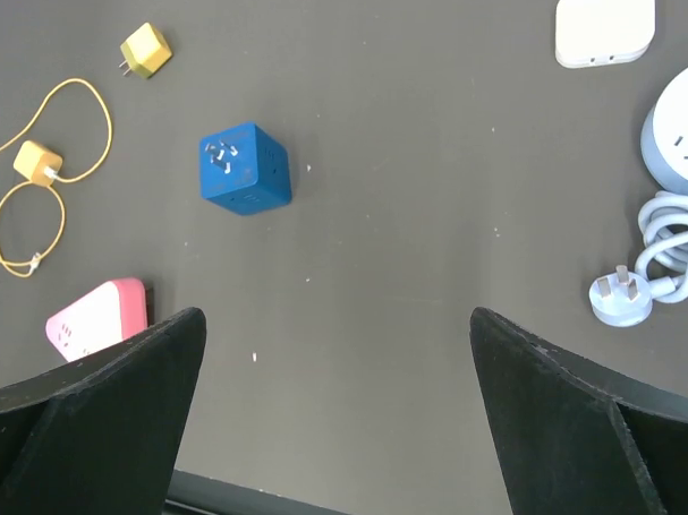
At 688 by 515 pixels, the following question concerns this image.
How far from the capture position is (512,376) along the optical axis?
112 mm

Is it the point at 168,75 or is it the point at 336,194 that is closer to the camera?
the point at 336,194

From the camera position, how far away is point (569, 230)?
0.332 metres

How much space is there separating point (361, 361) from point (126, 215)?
319 mm

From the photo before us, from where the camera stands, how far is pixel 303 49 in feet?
1.454

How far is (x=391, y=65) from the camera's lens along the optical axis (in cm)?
40.5

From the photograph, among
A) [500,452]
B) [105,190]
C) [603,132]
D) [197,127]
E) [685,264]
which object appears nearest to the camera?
[500,452]

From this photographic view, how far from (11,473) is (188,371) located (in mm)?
69

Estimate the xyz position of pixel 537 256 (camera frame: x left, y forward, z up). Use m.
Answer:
(-0.149, 0.338, 0.001)

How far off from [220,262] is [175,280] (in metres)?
0.059

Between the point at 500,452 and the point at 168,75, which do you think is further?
the point at 168,75

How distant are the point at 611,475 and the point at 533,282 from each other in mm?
285

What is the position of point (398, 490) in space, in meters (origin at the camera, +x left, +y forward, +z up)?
(-0.044, 0.355, -0.188)

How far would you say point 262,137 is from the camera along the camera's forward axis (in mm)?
389

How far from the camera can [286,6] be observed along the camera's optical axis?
18.03 inches

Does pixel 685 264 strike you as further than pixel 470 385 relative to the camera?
No

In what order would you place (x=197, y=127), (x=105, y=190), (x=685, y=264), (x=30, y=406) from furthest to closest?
(x=105, y=190)
(x=197, y=127)
(x=685, y=264)
(x=30, y=406)

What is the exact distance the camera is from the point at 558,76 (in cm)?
35.0

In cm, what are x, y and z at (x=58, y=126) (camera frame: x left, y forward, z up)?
(36.6, 56.5, 16.9)

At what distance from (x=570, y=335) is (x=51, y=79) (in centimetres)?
67.8

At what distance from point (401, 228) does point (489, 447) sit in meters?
0.186

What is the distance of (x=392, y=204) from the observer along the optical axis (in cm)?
38.7

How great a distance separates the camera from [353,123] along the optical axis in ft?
1.352
